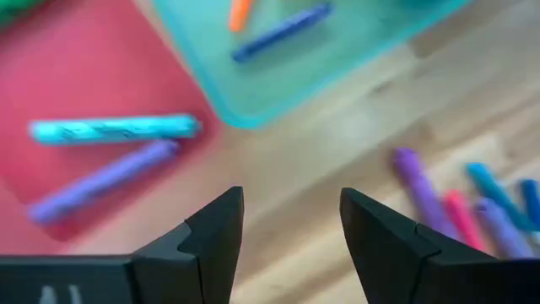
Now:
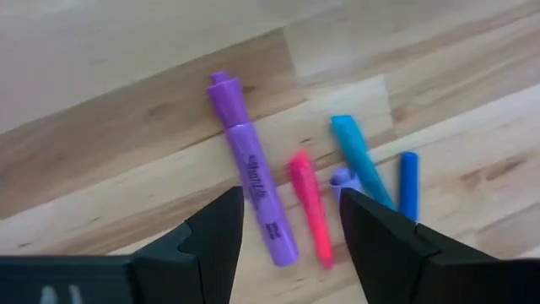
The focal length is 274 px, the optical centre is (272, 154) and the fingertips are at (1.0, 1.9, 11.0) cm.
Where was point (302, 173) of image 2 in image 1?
[458, 205]
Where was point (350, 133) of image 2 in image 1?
[481, 173]
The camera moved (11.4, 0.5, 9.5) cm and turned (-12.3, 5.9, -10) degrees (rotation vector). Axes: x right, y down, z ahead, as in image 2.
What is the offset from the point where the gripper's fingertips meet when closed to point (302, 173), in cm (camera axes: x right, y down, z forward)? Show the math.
Same point in image 1: (458, 205)
Lens distortion: small
Without the rotation = (458, 205) rotated by (12.3, -5.9, 10) degrees = (410, 171)
Parallax in x = 410 − 302 = 108 px
Pixels from centre = 410 − 272 = 138 px
Depth = (focal length × move right − pixels from centre × move ahead) ÷ parallax = (274 × 11.4 − 138 × 9.5) ÷ 108 = (3123.6 − 1311) ÷ 108 = 1812.6 ÷ 108 = 16.8 cm
Right of the camera = (x − centre x) × depth ÷ focal length = (302 − 272) × 16.8 ÷ 274 = 1.8 cm
Down from the camera = (y − centre y) × depth ÷ focal length = (173 − 154) × 16.8 ÷ 274 = 1.2 cm
Offset = (right, down, depth) − fingertips = (1.8, 1.2, 16.8) − (1.0, 1.9, 11.0) = (0.8, -0.7, 5.8) cm
Is that point where the fingertips would close? no
